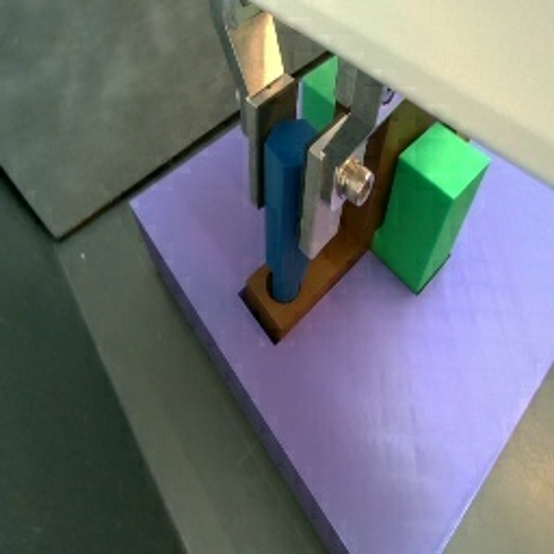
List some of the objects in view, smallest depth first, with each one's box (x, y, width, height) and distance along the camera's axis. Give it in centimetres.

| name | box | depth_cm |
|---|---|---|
| dark gray panel | [0, 180, 184, 374] | 15.1 |
| green block | [372, 123, 117, 171] | 15.2 |
| brown slotted block | [240, 102, 195, 242] | 15.2 |
| purple board | [132, 130, 422, 424] | 16.0 |
| green block | [303, 56, 35, 76] | 19.0 |
| dark gray panel | [58, 203, 267, 351] | 19.9 |
| dark gray panel | [0, 0, 236, 236] | 30.0 |

